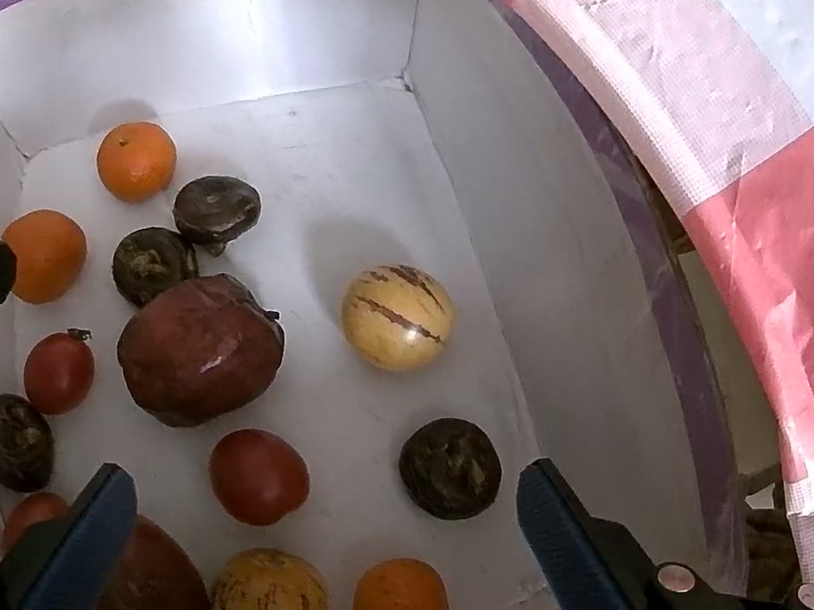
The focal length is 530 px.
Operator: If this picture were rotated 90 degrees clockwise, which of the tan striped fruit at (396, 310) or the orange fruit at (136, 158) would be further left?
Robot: the tan striped fruit
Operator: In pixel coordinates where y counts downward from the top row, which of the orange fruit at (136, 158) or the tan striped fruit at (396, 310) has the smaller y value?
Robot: the orange fruit
